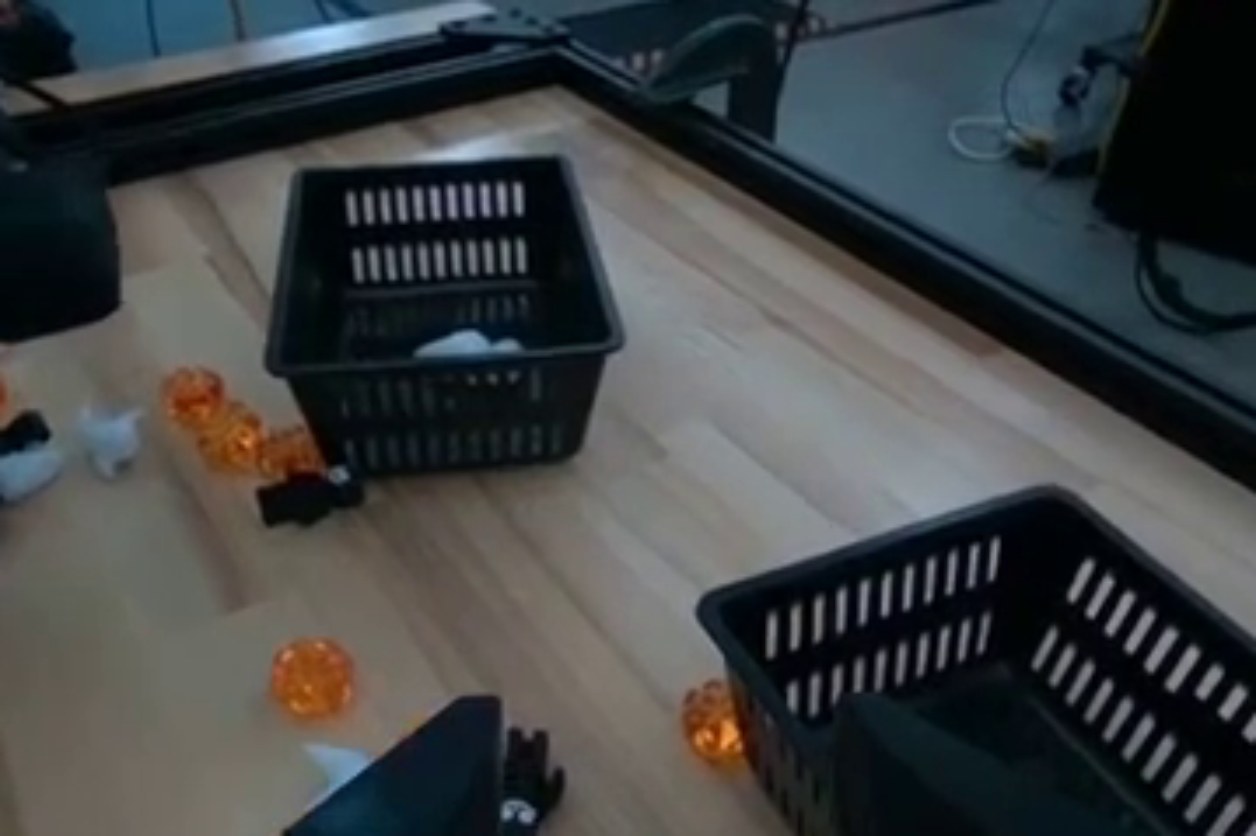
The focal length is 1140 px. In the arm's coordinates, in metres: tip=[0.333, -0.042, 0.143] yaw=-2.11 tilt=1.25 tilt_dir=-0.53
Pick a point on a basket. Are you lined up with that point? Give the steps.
Basket: pixel (439, 246)
Where the gripper would land if it went straight down: below the image
Gap right in the image ≈ -0.066 m
Gap up in the image ≈ 0.351 m
Image right, in the arm's axes = (cos(yaw), sin(yaw)) = (cos(-2.11), sin(-2.11)) = (-0.513, -0.858)
Image up, in the arm's axes = (-sin(yaw), cos(yaw)) = (0.858, -0.513)
Move = gap right * image right + gap up * image up = -0.066 * (-0.513, -0.858) + 0.351 * (0.858, -0.513) = (0.335, -0.123) m
Goal = tip + move = (0.333, -0.042) + (0.335, -0.123) = (0.668, -0.165) m
Distance to move = sqrt(0.335^2 + (-0.123)^2) = 0.357 m
Lined up (within 0.02 m)? 0.357 >= 0.02, so no
